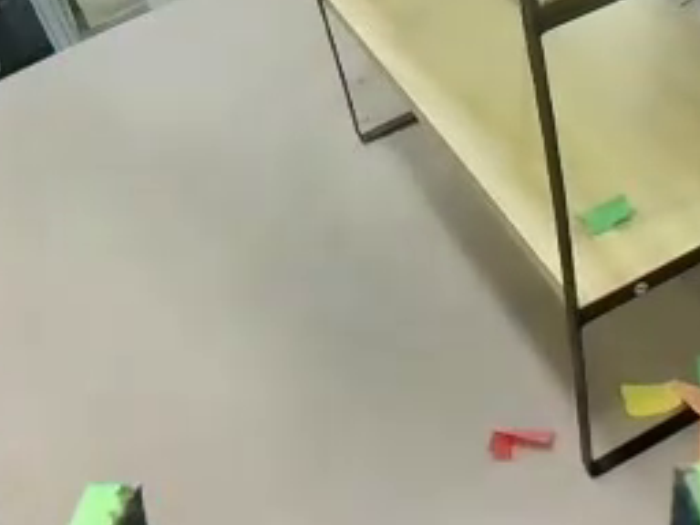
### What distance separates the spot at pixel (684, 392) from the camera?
approximately 62cm

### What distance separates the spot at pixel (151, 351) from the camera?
approximately 77cm

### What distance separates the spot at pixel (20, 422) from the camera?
approximately 75cm

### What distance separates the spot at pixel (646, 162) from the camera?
approximately 55cm

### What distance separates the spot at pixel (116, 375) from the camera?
approximately 76cm

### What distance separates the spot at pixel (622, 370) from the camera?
approximately 65cm

